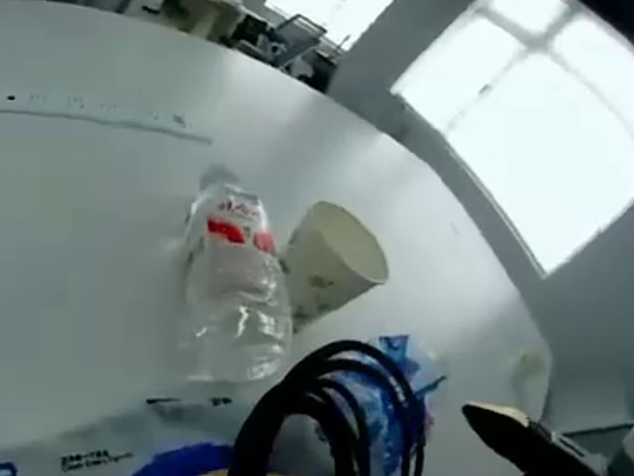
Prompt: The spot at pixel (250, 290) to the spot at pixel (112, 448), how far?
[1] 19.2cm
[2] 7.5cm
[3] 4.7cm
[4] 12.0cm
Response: [4] 12.0cm

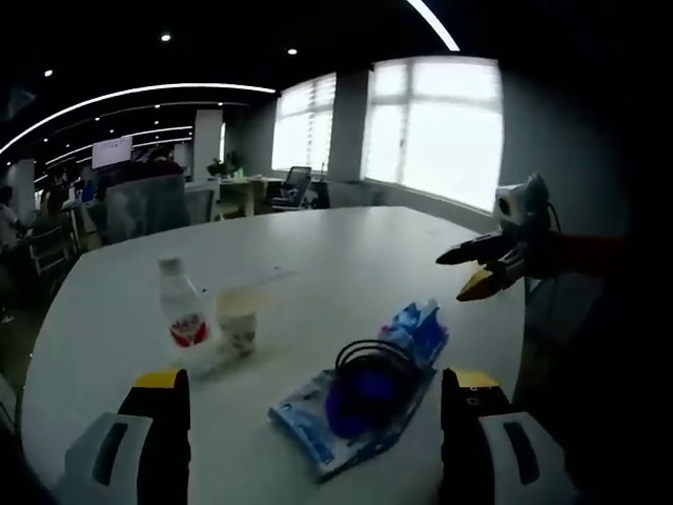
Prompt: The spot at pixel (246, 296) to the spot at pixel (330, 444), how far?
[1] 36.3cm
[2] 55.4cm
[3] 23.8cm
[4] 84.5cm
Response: [3] 23.8cm

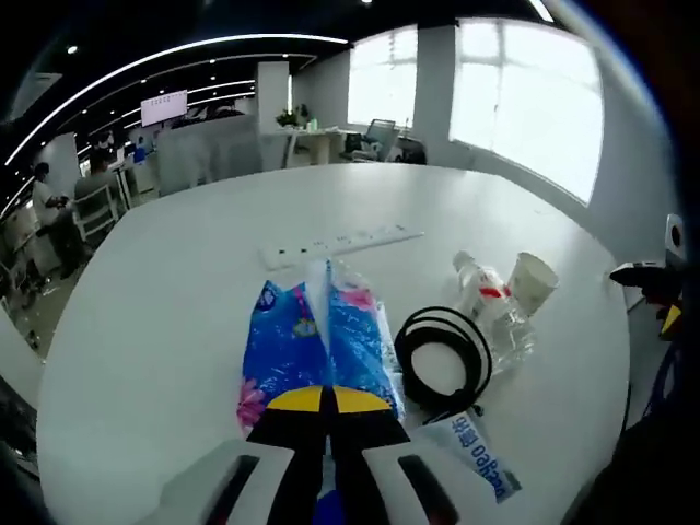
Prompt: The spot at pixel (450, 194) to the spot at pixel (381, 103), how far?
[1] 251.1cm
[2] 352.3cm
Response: [2] 352.3cm

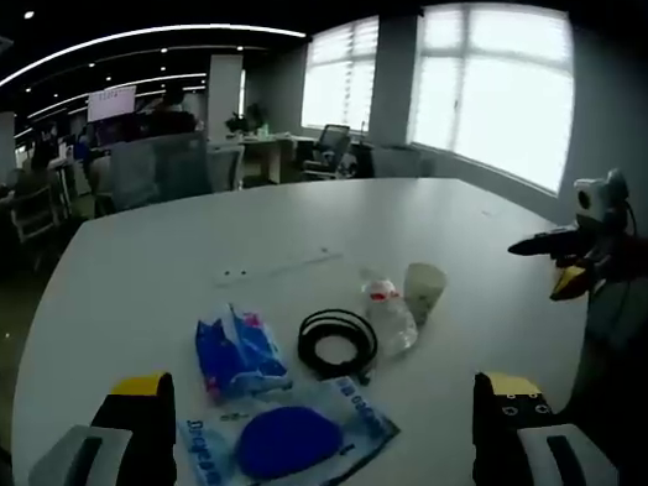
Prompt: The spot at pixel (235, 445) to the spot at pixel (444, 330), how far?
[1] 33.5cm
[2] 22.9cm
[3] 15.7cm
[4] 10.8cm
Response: [1] 33.5cm

